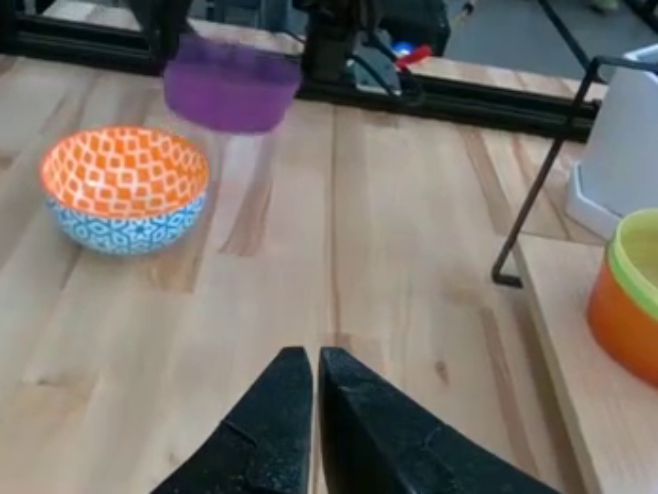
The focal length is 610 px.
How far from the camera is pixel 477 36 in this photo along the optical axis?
11.482 feet

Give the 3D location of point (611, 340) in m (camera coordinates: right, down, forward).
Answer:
(0.167, 0.056, 0.383)

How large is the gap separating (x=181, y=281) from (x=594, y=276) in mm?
286

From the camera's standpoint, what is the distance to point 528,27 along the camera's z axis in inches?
147.68

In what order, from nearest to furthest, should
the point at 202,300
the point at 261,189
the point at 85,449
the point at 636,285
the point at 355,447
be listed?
the point at 355,447, the point at 85,449, the point at 636,285, the point at 202,300, the point at 261,189

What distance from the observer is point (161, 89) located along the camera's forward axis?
0.647m

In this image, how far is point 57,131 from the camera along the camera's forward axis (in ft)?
1.798

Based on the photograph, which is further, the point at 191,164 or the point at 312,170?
the point at 312,170

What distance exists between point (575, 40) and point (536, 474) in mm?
3742

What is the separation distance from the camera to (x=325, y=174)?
571mm

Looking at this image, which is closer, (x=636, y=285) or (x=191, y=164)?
(x=636, y=285)

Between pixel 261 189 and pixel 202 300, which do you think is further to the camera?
pixel 261 189

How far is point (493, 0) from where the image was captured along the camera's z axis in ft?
13.299

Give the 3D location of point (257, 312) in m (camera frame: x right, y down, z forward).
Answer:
(-0.050, 0.044, 0.417)

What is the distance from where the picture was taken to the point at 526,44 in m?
3.509

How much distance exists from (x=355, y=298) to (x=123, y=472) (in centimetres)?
20.4

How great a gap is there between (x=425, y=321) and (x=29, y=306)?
0.268 metres

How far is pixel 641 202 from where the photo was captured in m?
0.543

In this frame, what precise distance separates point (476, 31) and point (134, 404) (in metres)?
3.570

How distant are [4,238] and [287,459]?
1.394 feet

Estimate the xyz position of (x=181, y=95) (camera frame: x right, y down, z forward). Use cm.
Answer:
(-11.9, -12.1, 49.3)

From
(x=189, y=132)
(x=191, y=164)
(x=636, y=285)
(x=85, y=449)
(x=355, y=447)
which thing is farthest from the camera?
(x=189, y=132)

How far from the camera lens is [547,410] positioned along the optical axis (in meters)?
0.401
